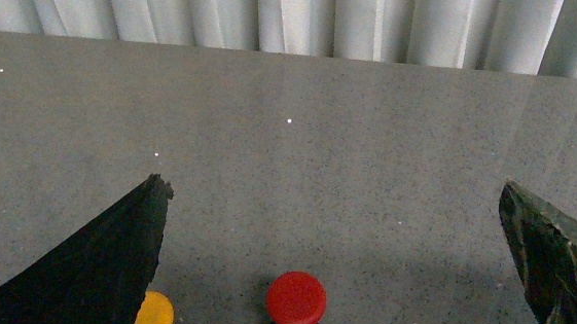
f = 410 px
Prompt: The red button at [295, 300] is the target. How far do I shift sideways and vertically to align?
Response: 0.7 cm left, 16.0 cm down.

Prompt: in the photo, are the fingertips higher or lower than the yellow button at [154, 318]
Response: Higher.

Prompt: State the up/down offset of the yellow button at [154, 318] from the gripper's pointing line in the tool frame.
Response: 16.5 cm down.

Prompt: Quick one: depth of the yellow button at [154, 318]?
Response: 24.6 cm.

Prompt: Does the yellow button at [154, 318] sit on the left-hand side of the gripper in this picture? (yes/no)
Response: Yes.

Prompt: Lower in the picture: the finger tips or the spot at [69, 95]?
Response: The finger tips.

